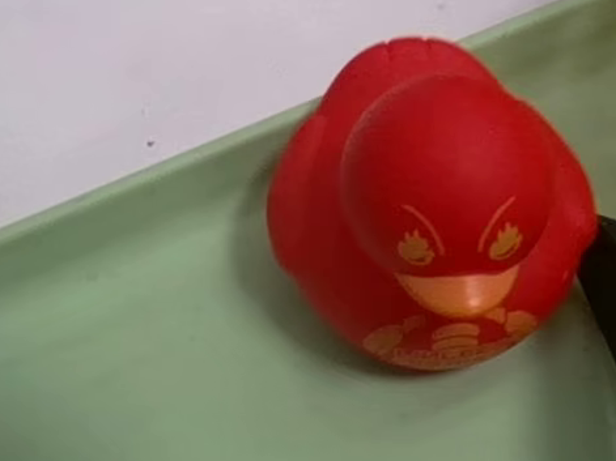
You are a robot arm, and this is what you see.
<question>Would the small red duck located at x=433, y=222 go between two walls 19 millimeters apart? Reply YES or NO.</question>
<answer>NO</answer>
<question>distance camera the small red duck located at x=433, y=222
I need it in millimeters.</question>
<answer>102</answer>
